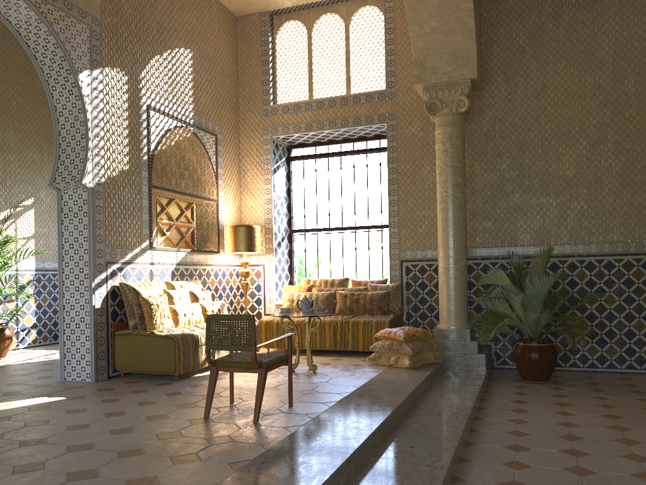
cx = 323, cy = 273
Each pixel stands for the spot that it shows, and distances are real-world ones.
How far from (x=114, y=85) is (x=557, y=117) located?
8403 mm

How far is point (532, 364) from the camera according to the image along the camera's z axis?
983 cm

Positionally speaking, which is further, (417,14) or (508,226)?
(508,226)

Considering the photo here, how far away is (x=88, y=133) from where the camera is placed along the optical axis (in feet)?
29.1

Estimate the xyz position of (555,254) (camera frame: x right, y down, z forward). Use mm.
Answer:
(4648, -391, 11167)

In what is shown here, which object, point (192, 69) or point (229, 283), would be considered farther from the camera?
point (229, 283)

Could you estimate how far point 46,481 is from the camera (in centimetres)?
453

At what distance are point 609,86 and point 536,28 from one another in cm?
187

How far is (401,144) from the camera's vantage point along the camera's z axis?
12.2 meters

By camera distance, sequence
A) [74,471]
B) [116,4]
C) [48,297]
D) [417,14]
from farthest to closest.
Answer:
[48,297]
[417,14]
[116,4]
[74,471]

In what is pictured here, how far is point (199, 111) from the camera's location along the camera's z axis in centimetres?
1197

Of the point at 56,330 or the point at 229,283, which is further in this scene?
the point at 56,330

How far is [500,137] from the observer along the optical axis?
11.5 m

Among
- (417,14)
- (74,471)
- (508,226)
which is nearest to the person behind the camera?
(74,471)

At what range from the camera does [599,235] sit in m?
10.9

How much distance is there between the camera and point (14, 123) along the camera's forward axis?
1354 centimetres

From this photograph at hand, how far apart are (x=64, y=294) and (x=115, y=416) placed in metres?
3.26

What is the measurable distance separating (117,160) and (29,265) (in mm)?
6012

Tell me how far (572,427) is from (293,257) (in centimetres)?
846

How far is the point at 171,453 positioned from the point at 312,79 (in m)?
10.2

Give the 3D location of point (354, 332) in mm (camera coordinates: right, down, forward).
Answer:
(628, 1180, 11233)

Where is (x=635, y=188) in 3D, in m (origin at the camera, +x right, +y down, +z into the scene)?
(5.98, -1.63, 10.68)

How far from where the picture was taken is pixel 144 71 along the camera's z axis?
10.2m
